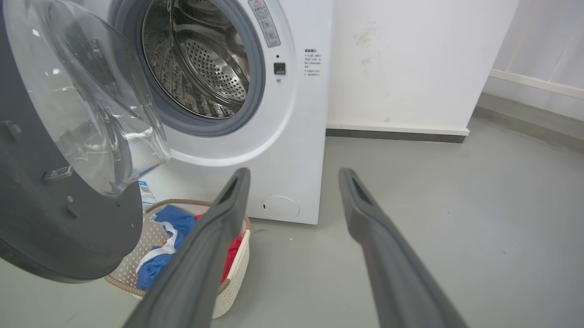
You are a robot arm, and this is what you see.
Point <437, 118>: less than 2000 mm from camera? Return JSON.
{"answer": true}
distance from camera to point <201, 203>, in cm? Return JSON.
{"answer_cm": 60.7}
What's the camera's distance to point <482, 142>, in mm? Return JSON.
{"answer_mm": 1081}
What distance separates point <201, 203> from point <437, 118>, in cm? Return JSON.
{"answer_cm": 106.4}
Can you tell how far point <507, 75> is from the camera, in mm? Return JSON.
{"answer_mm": 1254}
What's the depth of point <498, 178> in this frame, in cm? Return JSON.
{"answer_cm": 87.3}
